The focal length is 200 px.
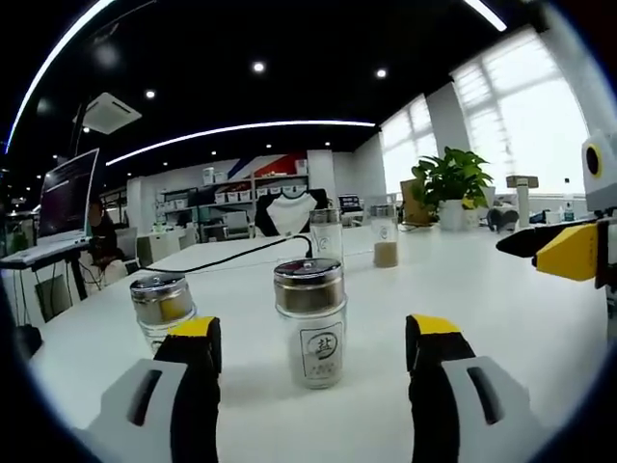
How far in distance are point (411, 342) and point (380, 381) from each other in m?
0.06

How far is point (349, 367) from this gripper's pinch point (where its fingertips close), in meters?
0.07

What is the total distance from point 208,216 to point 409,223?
11.522 feet

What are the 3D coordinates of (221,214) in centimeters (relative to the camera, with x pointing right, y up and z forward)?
(-246.3, 41.1, 491.7)

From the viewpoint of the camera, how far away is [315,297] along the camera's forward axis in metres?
0.11

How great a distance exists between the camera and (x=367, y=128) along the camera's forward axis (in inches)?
168.88

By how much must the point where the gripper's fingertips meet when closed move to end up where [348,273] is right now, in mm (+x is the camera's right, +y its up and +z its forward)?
(66, -32, 253)

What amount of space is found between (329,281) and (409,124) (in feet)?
12.58

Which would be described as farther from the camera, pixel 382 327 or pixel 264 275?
pixel 264 275

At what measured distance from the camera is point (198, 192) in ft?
10.63

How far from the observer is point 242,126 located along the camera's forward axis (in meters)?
3.40

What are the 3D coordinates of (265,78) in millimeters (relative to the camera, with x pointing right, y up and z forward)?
(-765, 2339, 2423)

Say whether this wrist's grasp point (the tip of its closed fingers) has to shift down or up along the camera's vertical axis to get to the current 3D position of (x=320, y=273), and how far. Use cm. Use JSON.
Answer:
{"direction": "up", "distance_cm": 2.7}

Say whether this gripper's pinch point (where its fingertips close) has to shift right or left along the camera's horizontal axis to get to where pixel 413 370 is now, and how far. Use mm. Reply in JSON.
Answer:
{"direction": "right", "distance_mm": 47}

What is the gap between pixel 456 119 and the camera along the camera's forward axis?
190.6 centimetres

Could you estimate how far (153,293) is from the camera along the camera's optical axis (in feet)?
0.29

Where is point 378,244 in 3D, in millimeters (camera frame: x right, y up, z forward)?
(125, -28, 388)

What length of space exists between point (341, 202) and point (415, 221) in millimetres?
2411

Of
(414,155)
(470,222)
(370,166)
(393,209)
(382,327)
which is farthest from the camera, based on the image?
(370,166)

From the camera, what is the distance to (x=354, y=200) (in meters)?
3.33

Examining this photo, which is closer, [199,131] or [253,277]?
[253,277]

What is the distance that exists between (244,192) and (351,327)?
16.904 feet

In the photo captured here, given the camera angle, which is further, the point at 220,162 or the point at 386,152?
the point at 220,162

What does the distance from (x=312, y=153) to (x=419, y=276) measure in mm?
5331

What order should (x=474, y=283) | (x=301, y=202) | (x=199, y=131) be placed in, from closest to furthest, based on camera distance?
(x=474, y=283), (x=301, y=202), (x=199, y=131)

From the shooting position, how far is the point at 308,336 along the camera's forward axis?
10.7 cm

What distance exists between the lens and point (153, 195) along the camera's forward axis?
168.35 inches
